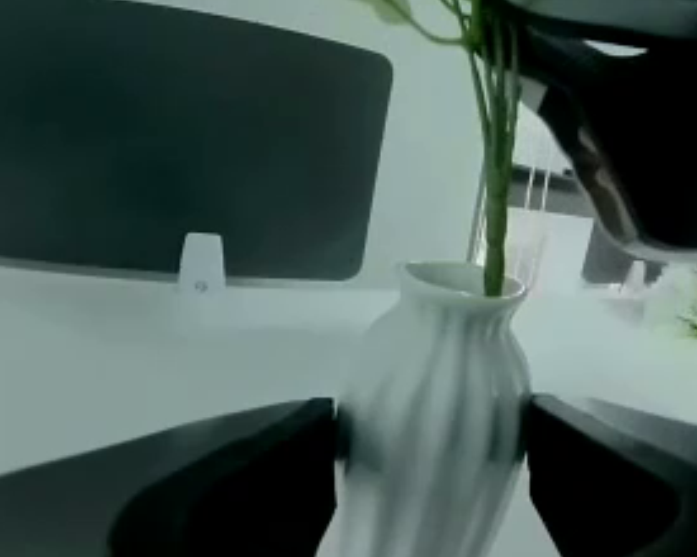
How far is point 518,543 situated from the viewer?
142 mm

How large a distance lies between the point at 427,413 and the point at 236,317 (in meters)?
0.270

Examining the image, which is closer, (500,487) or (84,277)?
(500,487)

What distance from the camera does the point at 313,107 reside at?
333 mm

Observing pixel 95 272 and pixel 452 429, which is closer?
pixel 452 429

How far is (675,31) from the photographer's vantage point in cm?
6.9

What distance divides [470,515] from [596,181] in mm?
120

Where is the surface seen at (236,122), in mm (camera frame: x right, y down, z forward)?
(-102, -134, 323)

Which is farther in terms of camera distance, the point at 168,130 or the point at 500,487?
the point at 168,130

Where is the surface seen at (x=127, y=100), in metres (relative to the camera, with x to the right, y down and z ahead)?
(-0.194, -0.144, 0.294)

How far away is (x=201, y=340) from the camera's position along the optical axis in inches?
11.31

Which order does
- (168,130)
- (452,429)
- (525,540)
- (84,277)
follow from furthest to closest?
1. (84,277)
2. (168,130)
3. (525,540)
4. (452,429)

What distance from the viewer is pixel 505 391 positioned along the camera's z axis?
0.085 metres

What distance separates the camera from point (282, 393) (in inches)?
9.46

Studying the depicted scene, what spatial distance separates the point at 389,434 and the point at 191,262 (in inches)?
12.08

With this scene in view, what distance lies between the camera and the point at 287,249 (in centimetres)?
37.6

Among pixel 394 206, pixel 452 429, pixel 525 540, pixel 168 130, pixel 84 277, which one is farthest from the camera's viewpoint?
pixel 394 206

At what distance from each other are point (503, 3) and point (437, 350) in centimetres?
9.6

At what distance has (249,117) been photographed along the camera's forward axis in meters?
0.323

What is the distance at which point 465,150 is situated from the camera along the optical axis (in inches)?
22.36

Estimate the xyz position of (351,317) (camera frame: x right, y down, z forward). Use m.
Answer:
(0.002, 0.037, 0.360)

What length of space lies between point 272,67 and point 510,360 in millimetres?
325

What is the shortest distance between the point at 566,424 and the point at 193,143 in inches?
13.45
